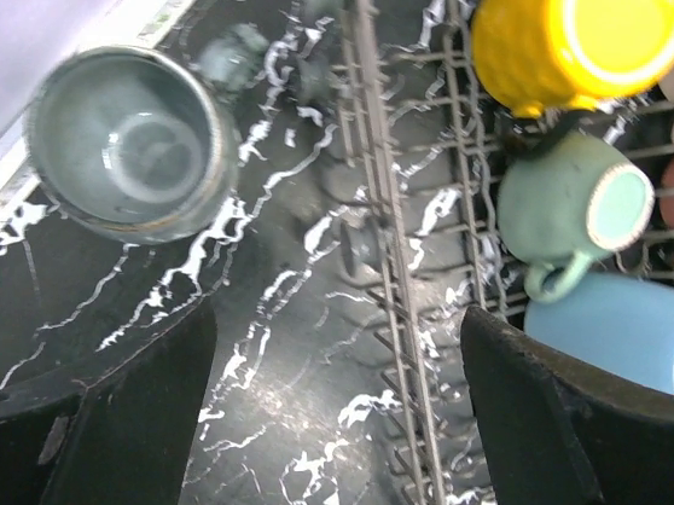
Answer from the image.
(1) If the gripper closed right now aiming at the green cup seen at (576, 203), on which side of the gripper, from the camera's view, would the green cup seen at (576, 203) be left behind, right or left?
Solution: Right
(2) Would pulling the light blue cup seen at (646, 332) to the left bring it closer to the centre of the photo?
Solution: Yes
(3) If a tool sits on the left side of the green cup seen at (576, 203) in the camera's view and pushes it sideways, will the green cup seen at (576, 203) move away from the gripper?
Solution: Yes
(4) To separate the yellow cup seen at (571, 32) from the gripper, is it good advice to move the yellow cup seen at (571, 32) toward the camera image's right?
Solution: Yes
